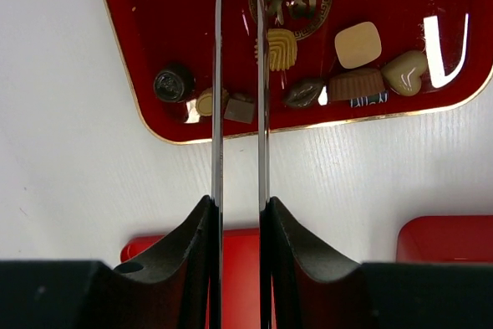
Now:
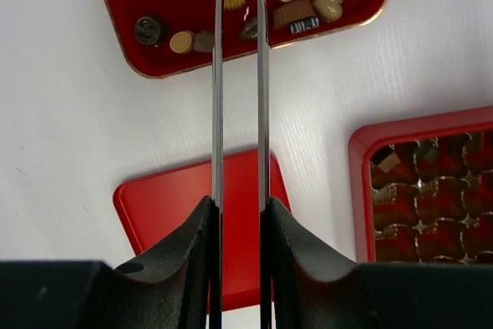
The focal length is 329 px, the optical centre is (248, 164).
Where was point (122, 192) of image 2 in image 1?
[131, 248]
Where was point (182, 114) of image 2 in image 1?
[204, 178]
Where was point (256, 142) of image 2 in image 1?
hidden
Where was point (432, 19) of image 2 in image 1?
out of view
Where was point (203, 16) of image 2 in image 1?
[239, 71]
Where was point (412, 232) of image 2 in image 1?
out of view
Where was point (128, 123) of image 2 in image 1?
[141, 179]
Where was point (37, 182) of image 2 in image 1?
[40, 224]
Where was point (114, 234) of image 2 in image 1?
hidden
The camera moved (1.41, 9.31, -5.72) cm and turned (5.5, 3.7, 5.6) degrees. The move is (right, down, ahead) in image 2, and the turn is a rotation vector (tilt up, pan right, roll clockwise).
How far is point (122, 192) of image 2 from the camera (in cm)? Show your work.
In image 1: (131, 248)
Lens distortion: small
Without the rotation = (131, 248) rotated by (-5.5, -3.7, -5.6) degrees = (113, 298)
Disparity in y = 298 - 192 = 106 px
Pixels from centre = 298 - 164 = 134 px
Depth = (focal length * move down - pixels from centre * move ahead) / disparity = (329 * 9.31 - 134 * (-5.72)) / 106 = (3062.99 - (-766.48)) / 106 = 3829.47 / 106 = 36.1 cm
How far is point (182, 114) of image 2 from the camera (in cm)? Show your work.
In image 1: (204, 178)
Lens distortion: small
Without the rotation = (204, 178) rotated by (-5.5, -3.7, -5.6) degrees = (185, 216)
Disparity in y = 216 - 114 = 102 px
Pixels from centre = 216 - 164 = 52 px
Depth = (focal length * move down - pixels from centre * move ahead) / disparity = (329 * 9.31 - 52 * (-5.72)) / 102 = (3062.99 - (-297.44)) / 102 = 3360.43 / 102 = 32.9 cm
